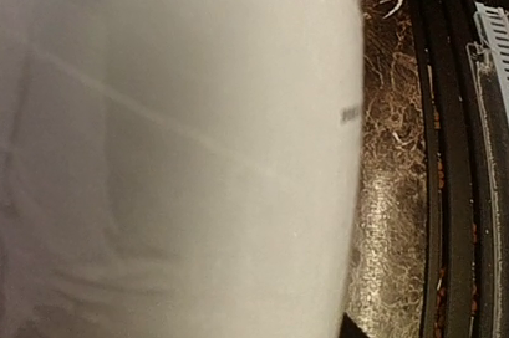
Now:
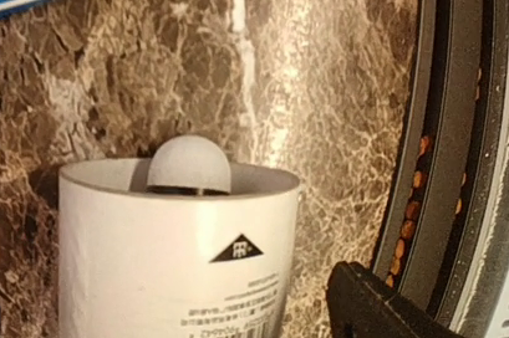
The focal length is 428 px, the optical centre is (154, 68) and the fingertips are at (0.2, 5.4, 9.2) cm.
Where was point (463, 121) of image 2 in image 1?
[467, 256]
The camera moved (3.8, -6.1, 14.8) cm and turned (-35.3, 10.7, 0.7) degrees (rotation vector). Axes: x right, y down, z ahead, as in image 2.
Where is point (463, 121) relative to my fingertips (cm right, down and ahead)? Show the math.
Match in image 1: (467, 256)
Lens distortion: too large to triangulate
Depth by eye ≈ 15.2 cm
Right of the camera ≈ 13.5 cm
Down from the camera ≈ 2.3 cm
Offset = (right, down, depth) - fingertips = (13.5, 2.3, 15.2) - (0.2, 5.4, 9.2) = (13.3, -3.1, 6.0) cm
Between the fingers? no
